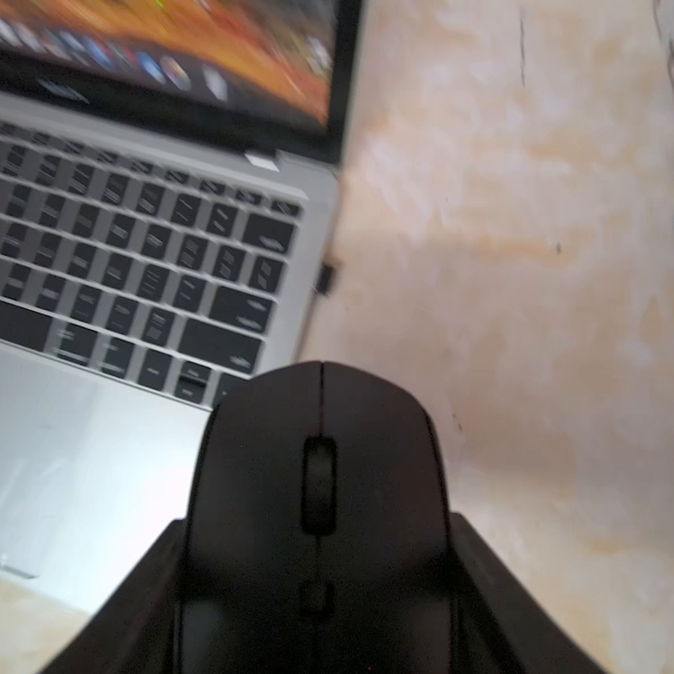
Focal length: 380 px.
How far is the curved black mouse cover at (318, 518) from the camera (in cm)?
7.5
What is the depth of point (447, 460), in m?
0.176
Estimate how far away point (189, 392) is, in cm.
17.5
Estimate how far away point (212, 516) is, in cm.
7.2
